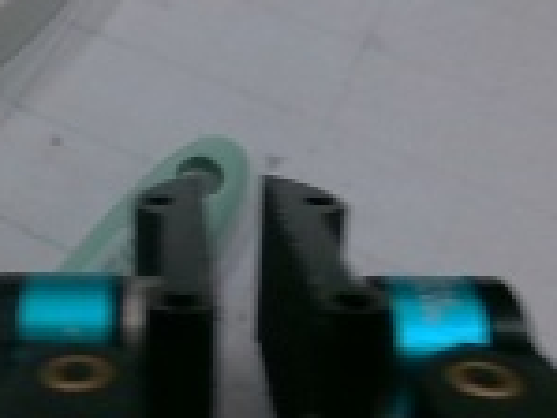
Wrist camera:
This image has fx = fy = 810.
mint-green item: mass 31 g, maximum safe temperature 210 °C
> What distance is pixel (315, 248) from the camera at? In meters, please.
0.083 meters
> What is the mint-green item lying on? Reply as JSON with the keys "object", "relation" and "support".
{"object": "mint-green item", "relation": "on", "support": "pale grey surface with faint lines"}
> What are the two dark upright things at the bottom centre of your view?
They are the two black fingers of your own gripper.
> I want to know how far the pale green tag located at (229, 166) is from pixel (413, 181). In meters, please.
0.031 meters
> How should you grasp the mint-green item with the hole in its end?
Grip gently across its narrow width.
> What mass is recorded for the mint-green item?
The mint-green item's recorded mass is 31 g.
